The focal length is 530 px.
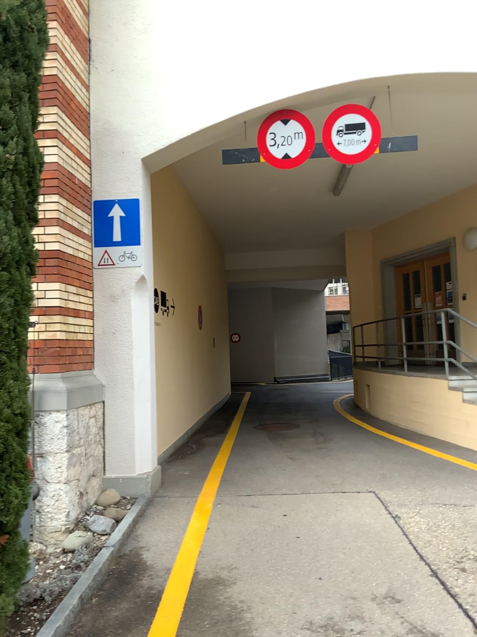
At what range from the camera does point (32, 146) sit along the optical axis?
9.06ft

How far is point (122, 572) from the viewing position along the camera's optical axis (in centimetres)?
358

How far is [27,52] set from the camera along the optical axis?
274cm

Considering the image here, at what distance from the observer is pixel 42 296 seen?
14.7 feet

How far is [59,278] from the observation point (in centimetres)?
459

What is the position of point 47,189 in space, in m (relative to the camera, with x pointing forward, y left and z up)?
(4.52, 1.63, 1.05)

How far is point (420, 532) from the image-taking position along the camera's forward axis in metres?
4.00

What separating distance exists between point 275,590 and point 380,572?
70 cm

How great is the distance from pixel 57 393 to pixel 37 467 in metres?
0.61

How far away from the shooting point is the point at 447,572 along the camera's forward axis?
3379mm

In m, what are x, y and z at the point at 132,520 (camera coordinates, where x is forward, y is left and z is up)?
(4.43, 0.89, -1.75)

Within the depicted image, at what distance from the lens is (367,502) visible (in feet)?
15.2

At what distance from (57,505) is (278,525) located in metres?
1.81

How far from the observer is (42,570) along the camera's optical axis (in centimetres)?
348

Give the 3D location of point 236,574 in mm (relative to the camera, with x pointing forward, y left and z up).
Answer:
(3461, 10, -1727)
